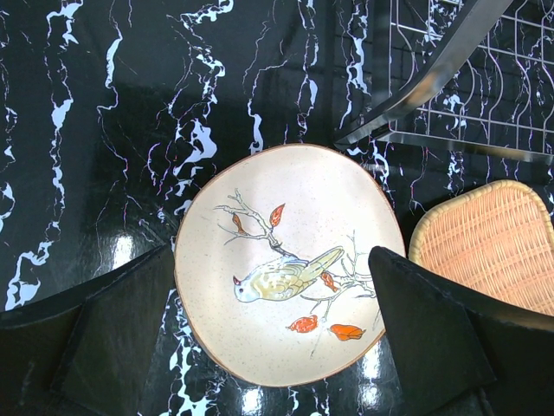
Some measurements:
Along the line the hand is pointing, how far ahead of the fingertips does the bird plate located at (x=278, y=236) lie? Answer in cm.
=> approximately 9.3cm
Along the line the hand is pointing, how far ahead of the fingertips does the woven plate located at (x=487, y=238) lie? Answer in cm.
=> approximately 15.1cm
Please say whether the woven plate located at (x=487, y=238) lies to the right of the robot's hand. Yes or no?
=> yes
